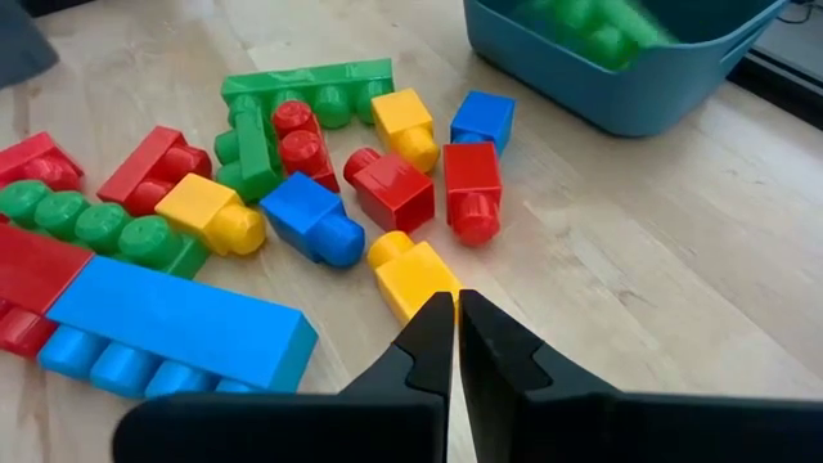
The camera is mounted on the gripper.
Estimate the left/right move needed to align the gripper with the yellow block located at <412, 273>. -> left by 0.5 inches
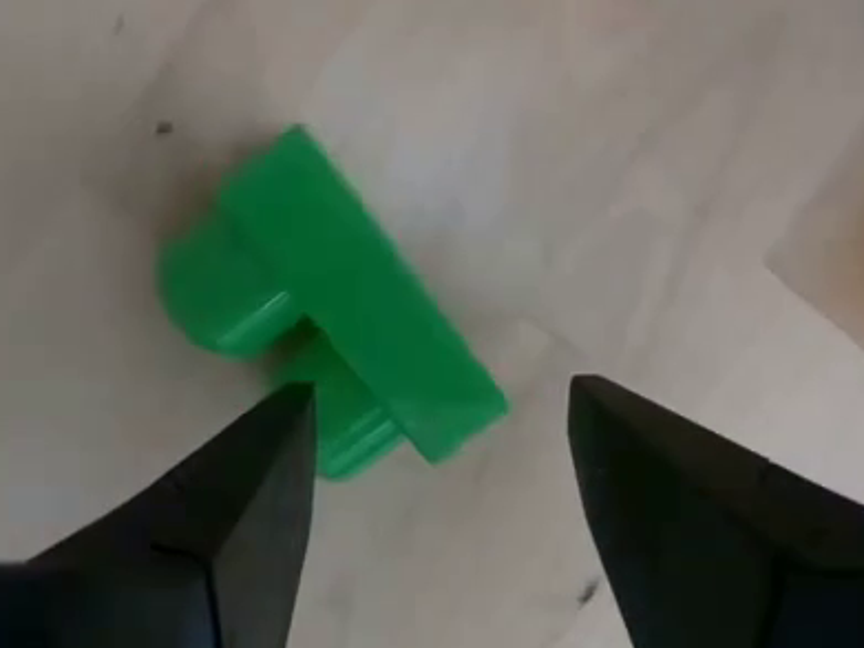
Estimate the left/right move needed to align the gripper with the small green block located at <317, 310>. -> left by 0.7 inches
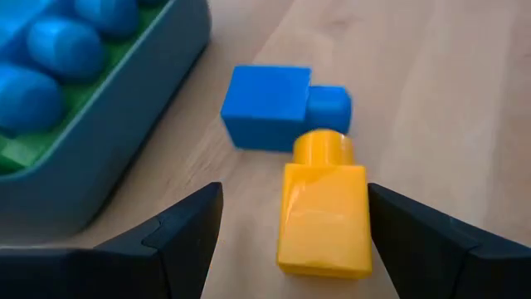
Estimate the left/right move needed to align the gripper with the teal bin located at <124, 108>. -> left by 3.1 inches
